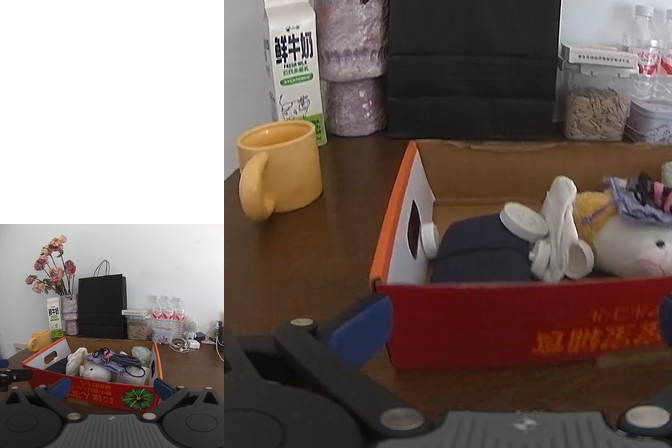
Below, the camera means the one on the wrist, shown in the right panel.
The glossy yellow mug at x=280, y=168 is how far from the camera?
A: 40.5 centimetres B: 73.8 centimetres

A: 40.5 centimetres

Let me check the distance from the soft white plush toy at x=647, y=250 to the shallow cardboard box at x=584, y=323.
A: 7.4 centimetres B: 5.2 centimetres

A: 7.4 centimetres

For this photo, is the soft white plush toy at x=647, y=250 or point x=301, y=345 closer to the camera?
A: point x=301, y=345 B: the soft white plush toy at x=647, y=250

A: point x=301, y=345

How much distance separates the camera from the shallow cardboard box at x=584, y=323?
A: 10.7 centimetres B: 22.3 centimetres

B: 22.3 centimetres

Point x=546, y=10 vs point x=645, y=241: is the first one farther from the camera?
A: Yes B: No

A: Yes

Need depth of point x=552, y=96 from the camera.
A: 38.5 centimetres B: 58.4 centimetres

B: 58.4 centimetres

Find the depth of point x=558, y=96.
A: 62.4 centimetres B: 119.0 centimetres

A: 62.4 centimetres

